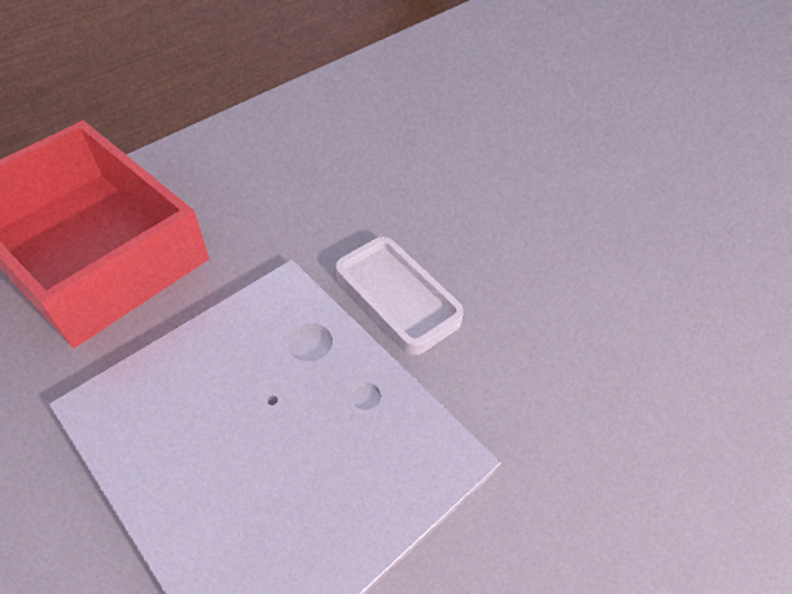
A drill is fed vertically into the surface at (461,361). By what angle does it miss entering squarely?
0°
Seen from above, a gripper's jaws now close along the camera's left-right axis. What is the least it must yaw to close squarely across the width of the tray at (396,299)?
41°
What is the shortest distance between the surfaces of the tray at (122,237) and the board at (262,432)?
4 centimetres
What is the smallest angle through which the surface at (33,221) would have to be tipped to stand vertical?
89°
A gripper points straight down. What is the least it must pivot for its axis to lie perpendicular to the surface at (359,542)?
0°
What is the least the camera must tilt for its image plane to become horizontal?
38°
